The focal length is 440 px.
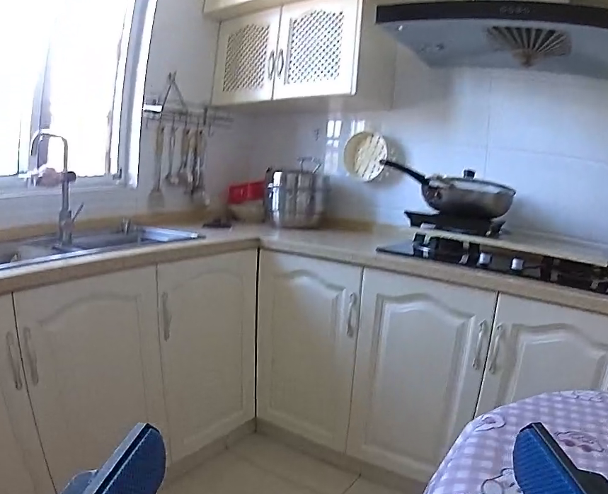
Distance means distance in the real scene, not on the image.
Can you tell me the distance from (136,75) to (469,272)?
1516 millimetres

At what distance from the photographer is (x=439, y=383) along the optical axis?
3.883 feet

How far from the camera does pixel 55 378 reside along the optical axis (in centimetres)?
91.7

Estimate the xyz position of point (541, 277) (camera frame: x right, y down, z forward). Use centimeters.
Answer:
(67.6, 7.2, 112.0)

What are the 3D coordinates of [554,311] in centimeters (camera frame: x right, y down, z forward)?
(63.8, 15.0, 98.1)

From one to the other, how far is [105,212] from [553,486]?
175.9cm

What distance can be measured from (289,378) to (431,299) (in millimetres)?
621

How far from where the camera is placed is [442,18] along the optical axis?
3.793 ft

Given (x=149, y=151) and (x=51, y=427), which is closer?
(x=51, y=427)

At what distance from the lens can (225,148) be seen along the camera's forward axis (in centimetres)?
206.5

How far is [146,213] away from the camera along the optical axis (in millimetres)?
1771

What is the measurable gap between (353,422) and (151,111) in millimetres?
1449

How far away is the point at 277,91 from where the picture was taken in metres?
1.754

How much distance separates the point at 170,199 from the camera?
1864mm

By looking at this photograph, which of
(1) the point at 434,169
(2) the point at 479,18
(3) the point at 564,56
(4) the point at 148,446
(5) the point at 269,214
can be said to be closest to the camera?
(4) the point at 148,446

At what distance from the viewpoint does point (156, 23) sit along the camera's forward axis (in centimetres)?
163.6

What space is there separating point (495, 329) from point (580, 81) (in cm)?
105.4

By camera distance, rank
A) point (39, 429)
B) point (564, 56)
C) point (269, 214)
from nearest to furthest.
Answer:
1. point (39, 429)
2. point (564, 56)
3. point (269, 214)

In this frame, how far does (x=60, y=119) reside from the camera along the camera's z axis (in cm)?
154.5

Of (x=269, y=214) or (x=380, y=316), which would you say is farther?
(x=269, y=214)

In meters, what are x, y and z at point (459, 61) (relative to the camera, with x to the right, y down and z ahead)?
(0.602, -0.762, 1.575)

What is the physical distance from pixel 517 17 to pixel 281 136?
4.316ft

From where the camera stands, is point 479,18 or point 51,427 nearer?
point 51,427
